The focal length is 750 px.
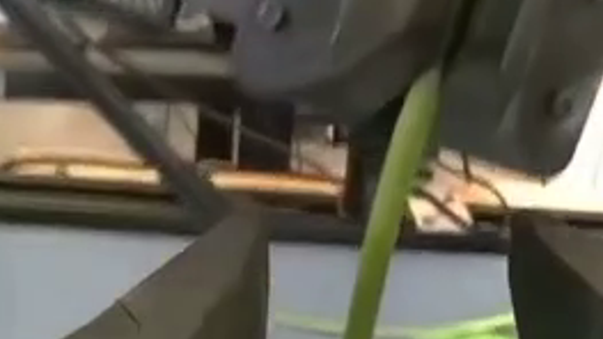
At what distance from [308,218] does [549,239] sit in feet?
1.803

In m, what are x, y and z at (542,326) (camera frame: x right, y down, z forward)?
(0.030, 0.019, 0.092)

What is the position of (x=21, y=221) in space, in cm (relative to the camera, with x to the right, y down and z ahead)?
(-23.0, 4.2, 62.1)

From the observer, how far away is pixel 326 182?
0.710 m

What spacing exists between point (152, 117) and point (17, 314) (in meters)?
0.192

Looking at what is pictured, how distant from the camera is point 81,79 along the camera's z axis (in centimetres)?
58.3

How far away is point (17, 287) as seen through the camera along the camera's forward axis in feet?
1.735

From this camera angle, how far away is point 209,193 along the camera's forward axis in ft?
2.055

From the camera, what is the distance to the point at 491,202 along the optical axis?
70.6cm

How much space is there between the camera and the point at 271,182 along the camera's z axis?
71.2 centimetres

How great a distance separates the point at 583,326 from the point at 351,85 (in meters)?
0.059

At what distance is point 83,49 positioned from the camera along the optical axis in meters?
0.607

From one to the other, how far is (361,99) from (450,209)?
0.550m

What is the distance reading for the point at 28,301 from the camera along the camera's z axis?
510 millimetres

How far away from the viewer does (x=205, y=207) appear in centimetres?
62.5

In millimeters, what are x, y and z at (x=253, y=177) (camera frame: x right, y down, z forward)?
(-46, 7, 726)
